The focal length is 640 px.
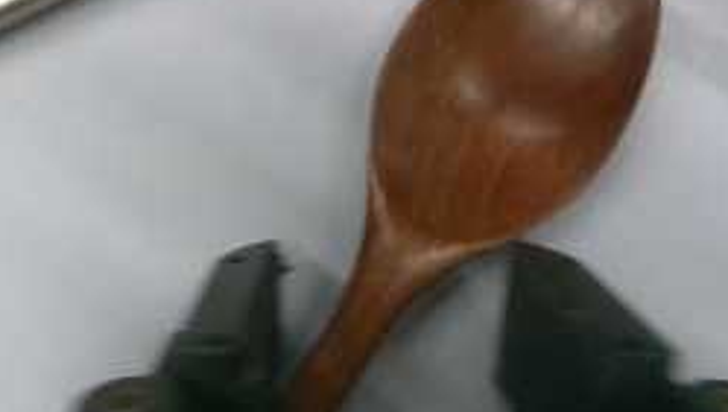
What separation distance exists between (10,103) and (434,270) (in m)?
0.088

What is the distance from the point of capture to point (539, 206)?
91 millimetres

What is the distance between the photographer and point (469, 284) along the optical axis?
113 millimetres

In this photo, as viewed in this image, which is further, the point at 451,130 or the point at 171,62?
the point at 171,62

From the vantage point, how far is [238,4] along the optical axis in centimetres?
12.9

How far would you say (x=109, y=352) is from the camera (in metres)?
0.106

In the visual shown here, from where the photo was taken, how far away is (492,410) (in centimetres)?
10.6

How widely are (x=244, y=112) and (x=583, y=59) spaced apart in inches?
2.39

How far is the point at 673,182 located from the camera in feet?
0.398

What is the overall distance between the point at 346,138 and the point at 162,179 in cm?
3.5

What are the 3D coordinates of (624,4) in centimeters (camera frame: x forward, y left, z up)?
(9.6, -3.7, 2.9)

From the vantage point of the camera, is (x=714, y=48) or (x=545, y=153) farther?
(x=714, y=48)

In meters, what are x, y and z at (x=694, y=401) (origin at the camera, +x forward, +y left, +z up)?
(0.064, -0.033, -0.020)

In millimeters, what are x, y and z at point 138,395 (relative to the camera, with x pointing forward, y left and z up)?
(62, 23, -19)

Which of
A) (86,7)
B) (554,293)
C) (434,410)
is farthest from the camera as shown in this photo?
(86,7)

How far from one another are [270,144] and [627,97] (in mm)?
61

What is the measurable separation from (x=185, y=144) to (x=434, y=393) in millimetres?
64

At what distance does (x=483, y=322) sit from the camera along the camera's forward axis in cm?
11.1

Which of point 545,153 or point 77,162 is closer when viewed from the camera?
point 545,153

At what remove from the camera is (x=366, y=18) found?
12.9 cm

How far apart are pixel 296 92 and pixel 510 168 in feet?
0.162

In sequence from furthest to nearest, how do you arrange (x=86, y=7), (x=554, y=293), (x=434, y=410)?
(x=86, y=7)
(x=434, y=410)
(x=554, y=293)

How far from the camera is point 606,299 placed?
0.079 m
